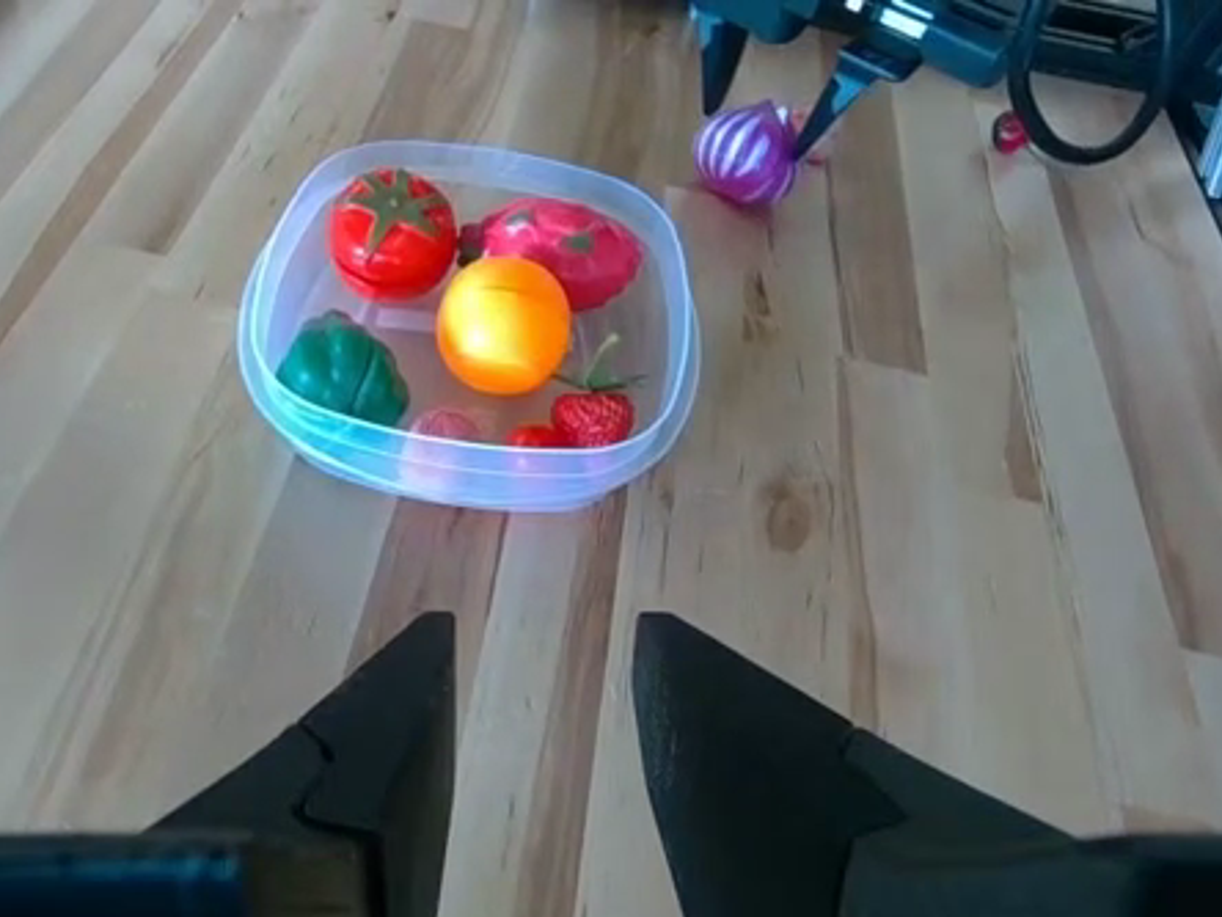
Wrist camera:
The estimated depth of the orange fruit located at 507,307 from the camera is 329 millimetres.
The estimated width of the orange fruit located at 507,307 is 50 millimetres.
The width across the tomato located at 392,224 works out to 51 millimetres.
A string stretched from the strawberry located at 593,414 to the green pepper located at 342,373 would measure 91 millimetres.
